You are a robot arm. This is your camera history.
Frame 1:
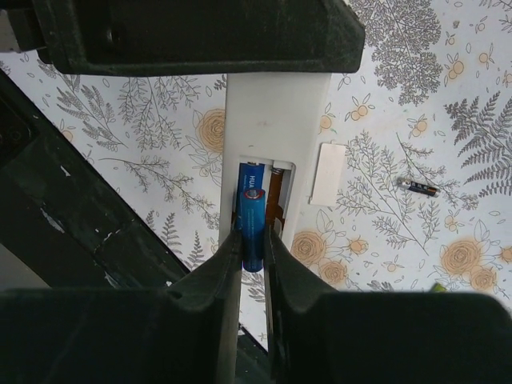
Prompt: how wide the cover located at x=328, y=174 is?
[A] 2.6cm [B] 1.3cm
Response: [A] 2.6cm

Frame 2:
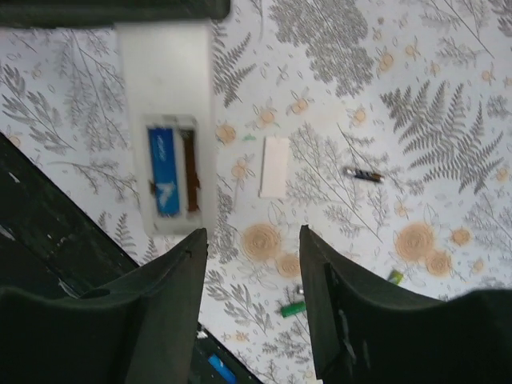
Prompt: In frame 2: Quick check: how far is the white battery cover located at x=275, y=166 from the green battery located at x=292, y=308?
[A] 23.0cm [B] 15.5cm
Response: [B] 15.5cm

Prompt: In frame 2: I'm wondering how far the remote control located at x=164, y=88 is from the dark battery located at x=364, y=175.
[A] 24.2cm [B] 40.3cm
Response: [A] 24.2cm

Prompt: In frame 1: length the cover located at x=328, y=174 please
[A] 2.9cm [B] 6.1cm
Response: [B] 6.1cm

